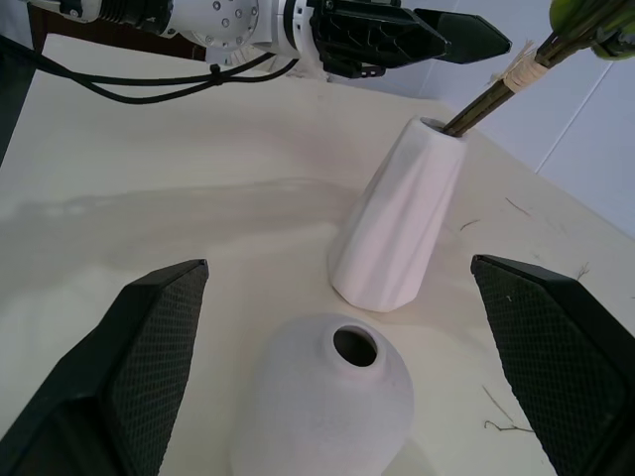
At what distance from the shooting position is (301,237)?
0.357m

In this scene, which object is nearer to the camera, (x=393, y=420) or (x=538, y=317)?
(x=538, y=317)

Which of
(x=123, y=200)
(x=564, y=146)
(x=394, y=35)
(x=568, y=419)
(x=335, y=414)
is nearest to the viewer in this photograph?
(x=568, y=419)

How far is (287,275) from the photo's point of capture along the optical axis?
1.024 feet

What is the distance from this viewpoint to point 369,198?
286 mm

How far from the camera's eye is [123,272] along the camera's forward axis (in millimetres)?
279

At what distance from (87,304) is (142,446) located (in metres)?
0.221

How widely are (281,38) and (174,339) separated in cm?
26.1

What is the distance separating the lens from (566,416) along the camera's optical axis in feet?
0.220

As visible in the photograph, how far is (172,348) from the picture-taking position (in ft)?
0.253

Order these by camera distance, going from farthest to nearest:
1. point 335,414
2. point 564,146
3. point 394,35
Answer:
point 564,146 > point 394,35 > point 335,414

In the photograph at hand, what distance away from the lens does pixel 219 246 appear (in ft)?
1.059

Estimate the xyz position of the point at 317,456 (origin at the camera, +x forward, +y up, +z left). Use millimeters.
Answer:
(148, -84, -2)

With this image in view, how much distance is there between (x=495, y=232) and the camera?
0.463 metres

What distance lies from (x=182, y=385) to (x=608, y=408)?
0.077 metres

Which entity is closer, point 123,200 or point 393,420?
point 393,420

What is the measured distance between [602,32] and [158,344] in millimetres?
197

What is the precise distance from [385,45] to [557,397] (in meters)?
0.224

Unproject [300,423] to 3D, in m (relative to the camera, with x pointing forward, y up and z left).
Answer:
(0.150, -0.072, 0.005)

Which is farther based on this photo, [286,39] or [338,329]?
[286,39]

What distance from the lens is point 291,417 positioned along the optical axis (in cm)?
15.1

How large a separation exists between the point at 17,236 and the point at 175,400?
278mm

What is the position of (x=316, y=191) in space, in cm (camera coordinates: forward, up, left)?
(42.7, 5.1, -0.4)
